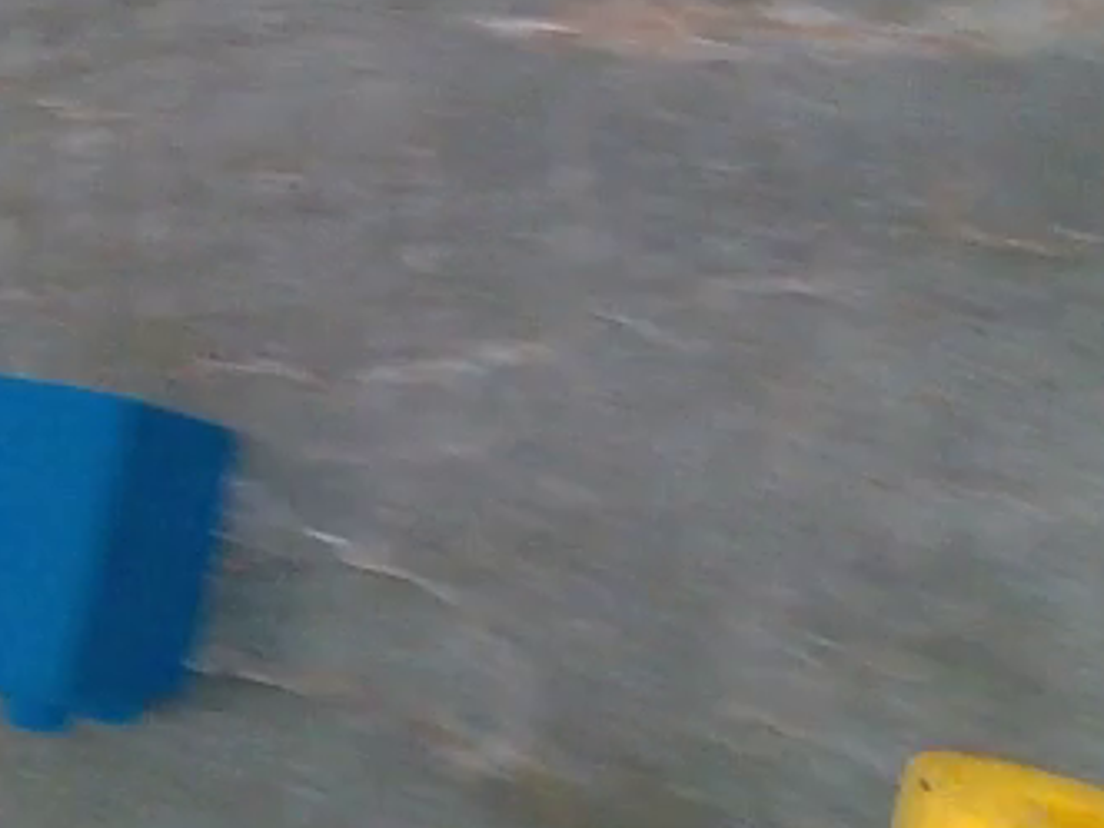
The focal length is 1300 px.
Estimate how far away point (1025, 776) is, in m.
0.085
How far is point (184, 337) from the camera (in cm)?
19.8
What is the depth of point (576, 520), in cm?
17.2
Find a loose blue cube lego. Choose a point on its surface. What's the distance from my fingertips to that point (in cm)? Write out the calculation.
Where the fingertips would meet: pixel (427, 817), depth ~ 9.3 cm
Loose blue cube lego: pixel (51, 540), depth ~ 16.1 cm
Ahead = object depth - fingertip depth = 16.1 - 9.3 = 6.8 cm
Right of the fingertips ~ -4.6 cm
Down from the fingertips ~ -0.9 cm
Total distance = sqrt(ahead**2 + right**2 + down**2) = sqrt(6.8**2 + (-4.6)**2 + (-0.9)**2) = 8.3 cm
